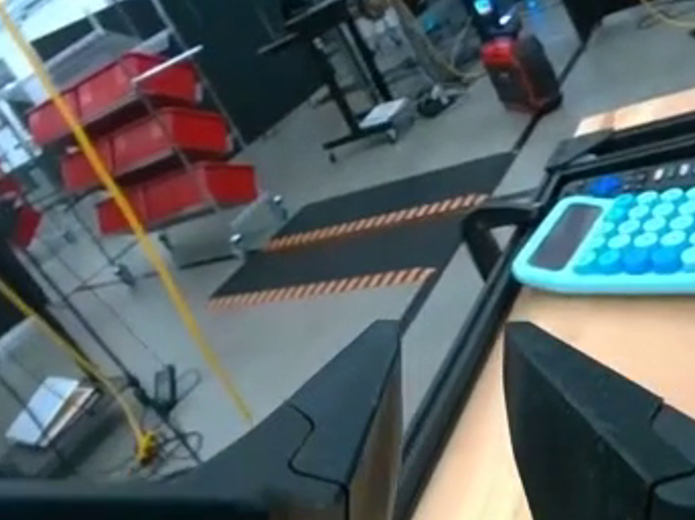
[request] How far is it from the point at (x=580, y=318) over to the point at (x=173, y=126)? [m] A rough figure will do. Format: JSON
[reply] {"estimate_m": 3.5}
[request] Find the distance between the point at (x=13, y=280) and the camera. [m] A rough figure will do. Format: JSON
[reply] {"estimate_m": 2.6}
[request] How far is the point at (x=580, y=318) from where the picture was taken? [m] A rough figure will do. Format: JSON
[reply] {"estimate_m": 0.4}
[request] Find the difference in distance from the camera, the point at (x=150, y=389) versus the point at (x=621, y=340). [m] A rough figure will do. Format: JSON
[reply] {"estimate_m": 2.5}
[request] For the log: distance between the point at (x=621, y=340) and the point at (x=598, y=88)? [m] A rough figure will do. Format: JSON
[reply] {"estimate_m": 3.2}
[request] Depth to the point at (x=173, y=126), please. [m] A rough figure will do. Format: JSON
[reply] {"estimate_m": 3.6}
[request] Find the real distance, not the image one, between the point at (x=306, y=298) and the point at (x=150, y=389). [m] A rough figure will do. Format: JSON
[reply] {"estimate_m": 0.8}
